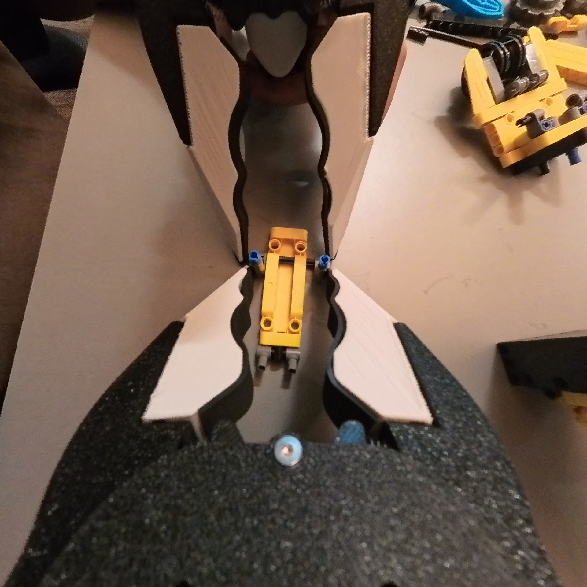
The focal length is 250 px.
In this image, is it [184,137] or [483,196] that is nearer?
[184,137]

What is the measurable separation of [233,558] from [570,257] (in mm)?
234

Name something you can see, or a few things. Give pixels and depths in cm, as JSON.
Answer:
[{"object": "assembly", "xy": [282, 286], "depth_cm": 15.0}, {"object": "black block", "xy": [546, 366], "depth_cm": 12.0}, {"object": "bigger yellow model", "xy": [523, 104], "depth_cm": 16.5}]

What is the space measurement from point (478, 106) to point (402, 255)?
0.369ft

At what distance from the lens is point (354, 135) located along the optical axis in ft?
0.370

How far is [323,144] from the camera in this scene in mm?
121

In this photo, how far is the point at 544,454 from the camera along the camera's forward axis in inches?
5.28

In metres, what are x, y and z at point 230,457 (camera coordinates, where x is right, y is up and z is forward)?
(-0.013, -0.034, 0.051)

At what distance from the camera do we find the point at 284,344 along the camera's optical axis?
5.45 inches

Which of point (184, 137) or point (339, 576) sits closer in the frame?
point (339, 576)

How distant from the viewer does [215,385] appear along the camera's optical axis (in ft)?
0.228

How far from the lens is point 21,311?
14.8 centimetres

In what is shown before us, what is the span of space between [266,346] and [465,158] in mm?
192

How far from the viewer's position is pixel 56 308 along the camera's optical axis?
0.148 metres

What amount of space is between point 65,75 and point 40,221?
0.247 metres

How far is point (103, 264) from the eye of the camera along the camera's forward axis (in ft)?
0.507

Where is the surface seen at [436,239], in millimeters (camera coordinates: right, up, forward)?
(94, 35, 163)

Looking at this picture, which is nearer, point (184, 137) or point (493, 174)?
point (184, 137)
